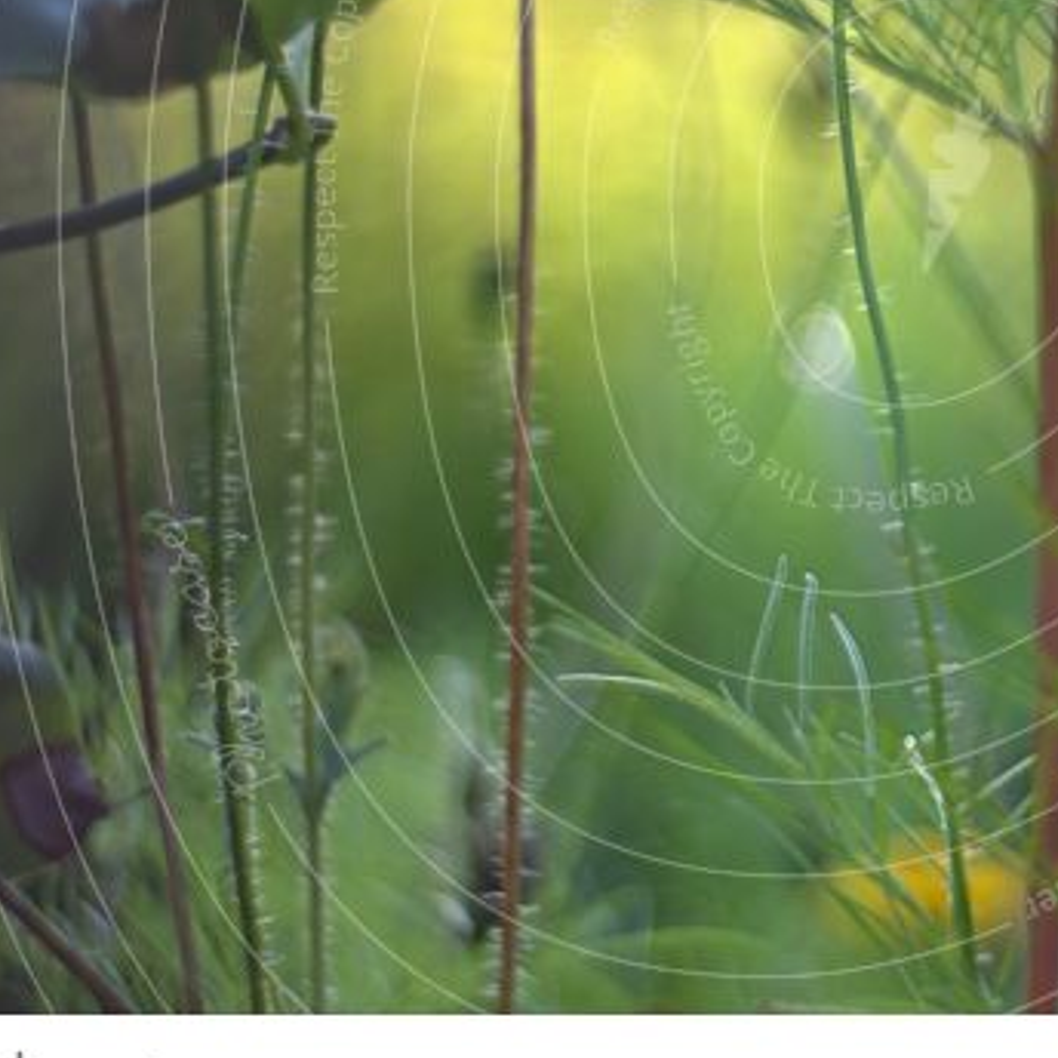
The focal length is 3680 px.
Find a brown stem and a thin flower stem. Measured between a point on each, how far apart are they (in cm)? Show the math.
Brown stem: at (136, 582), depth ≈ 52.3 cm
Thin flower stem: at (875, 312), depth ≈ 52.5 cm
Gap across the image ≈ 11.2 cm
Depth gap = 52.5 - 52.3 = 0.2 cm
Distance = √(gap across the image² + depth gap²) = √(11.2² + 0.2²) = 11.2 cm
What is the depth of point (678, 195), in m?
0.528
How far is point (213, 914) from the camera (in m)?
0.524
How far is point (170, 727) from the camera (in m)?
0.522
